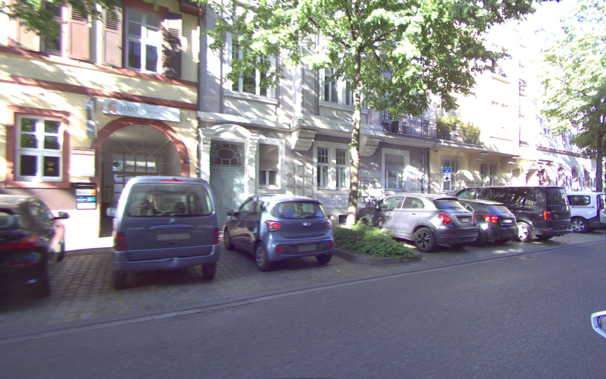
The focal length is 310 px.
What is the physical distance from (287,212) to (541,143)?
27076 millimetres

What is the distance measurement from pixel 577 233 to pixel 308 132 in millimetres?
11428

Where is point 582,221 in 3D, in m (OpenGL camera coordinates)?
(12.35, -1.25, -13.83)

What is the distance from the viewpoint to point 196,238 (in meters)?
5.34

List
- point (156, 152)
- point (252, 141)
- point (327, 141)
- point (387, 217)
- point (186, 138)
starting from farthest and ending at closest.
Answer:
1. point (156, 152)
2. point (327, 141)
3. point (252, 141)
4. point (186, 138)
5. point (387, 217)

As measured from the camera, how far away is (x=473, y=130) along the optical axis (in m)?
19.3

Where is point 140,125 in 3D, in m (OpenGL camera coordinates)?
(-6.78, 2.62, -12.77)

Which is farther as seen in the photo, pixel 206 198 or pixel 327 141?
pixel 327 141

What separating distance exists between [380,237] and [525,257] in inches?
143

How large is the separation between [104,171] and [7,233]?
14441 millimetres

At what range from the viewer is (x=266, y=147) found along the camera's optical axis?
1318 cm

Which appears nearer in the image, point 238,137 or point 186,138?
point 186,138

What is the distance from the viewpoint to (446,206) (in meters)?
8.49

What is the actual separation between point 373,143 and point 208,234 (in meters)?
11.6

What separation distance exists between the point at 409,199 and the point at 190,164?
773cm

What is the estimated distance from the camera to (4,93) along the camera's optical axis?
8829mm

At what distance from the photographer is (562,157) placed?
88.6ft

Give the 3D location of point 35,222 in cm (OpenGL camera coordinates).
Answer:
(-390, -43, -449)

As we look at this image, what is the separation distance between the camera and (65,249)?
7458mm

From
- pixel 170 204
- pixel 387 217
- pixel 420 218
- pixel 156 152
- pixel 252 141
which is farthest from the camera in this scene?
pixel 156 152

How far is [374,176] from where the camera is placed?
1597 cm

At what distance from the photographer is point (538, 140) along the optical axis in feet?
81.3

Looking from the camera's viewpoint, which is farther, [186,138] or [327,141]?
[327,141]
